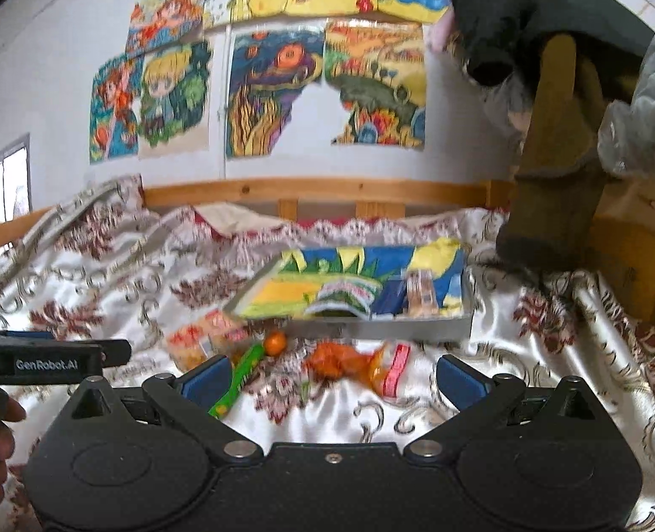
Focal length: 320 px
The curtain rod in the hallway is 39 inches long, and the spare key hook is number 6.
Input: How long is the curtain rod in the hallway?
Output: 39 inches
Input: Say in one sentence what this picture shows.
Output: A black gripper faces a patterned, shiny bedspread with a shallow grey box and several small colourful items on it.
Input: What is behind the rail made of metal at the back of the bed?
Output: The rail is wooden, not metal, and behind it is a white wall with drawings on it.
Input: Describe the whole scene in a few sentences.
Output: A shiny, pale bedspread with dark red floral patterns is spread in front of a wooden rail, and a shallow grey box with a colourful inside sits on it next to some small packets and a green item. Bright drawings hang on the white wall behind, and dark clothing hangs at the upper right. The black gripper with blue pads fills the bottom of the view.
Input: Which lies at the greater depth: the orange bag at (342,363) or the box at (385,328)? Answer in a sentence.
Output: As for the orange bag at (342,363) and the box at (385,328), the farther away is the box.
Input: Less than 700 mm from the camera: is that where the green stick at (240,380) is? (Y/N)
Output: Y
